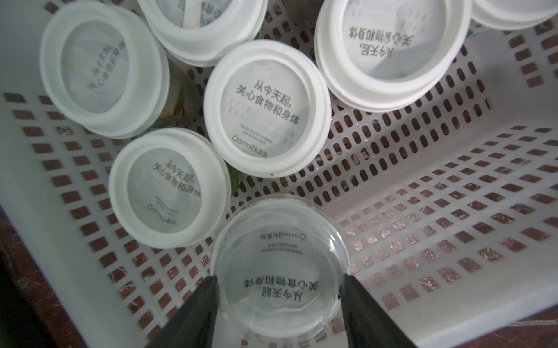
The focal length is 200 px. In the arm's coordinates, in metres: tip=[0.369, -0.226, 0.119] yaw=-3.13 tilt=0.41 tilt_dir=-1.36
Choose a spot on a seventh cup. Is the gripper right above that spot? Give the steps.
Seventh cup: pixel (281, 264)
Where the gripper would land: (278, 283)
Offset right in the image ≈ 0.001 m
Offset up in the image ≈ 0.012 m
Image right, in the arm's axes = (cos(yaw), sin(yaw)) = (cos(-3.13), sin(-3.13)) = (-1.000, -0.012)
Image up, in the arm's axes = (-sin(yaw), cos(yaw)) = (0.012, -1.000)
Move = offset right × image right + offset up × image up = 0.001 × (-1.000, -0.012) + 0.012 × (0.012, -1.000) = (-0.001, -0.012) m
Target = tip + move = (0.369, -0.226) + (-0.001, -0.012) = (0.368, -0.238) m
Length of the move = √((-0.001)² + (-0.012)²) = 0.012 m
Lined up (within 0.02 m)? 0.012 < 0.02, so yes
